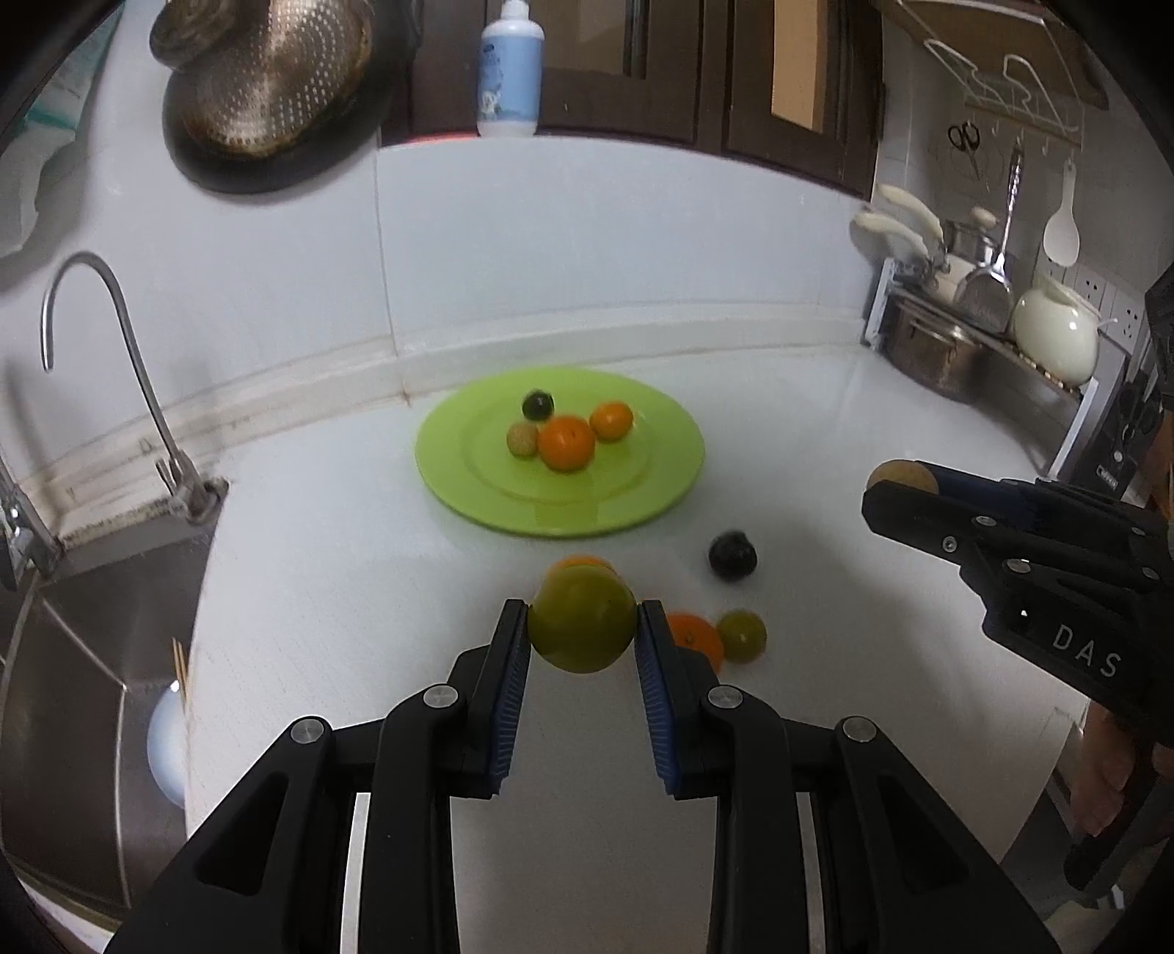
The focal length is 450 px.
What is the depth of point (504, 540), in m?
0.28
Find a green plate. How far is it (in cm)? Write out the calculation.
Pixel: (637, 475)
Edge pixels: (415, 452), (704, 452)
Size in the image = 704 - 415 = 289 px
Actual size ~ 21.2 cm
Depth = focal length * actual size / size in the image = 450 * 21.2 / 289 = 33.0 cm
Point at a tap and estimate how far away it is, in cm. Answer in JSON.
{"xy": [193, 498], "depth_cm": 28.4}
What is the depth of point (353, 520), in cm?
28.4
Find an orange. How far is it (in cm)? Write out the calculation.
Pixel: (564, 442)
Edge pixels: (566, 415), (566, 472)
Size in the image = 472 - 415 = 57 px
Actual size ~ 3.9 cm
Depth = focal length * actual size / size in the image = 450 * 3.9 / 57 = 30.8 cm
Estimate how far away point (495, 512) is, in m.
0.27
